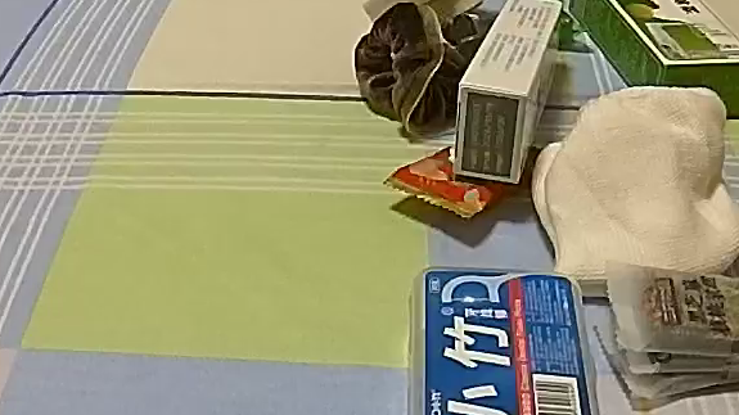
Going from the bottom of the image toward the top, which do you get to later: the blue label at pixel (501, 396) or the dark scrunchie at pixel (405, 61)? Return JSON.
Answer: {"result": "the dark scrunchie"}
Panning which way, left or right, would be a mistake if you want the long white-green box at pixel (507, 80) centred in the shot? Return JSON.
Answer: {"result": "left"}
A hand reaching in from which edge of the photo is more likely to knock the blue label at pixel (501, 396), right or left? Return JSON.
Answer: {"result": "right"}
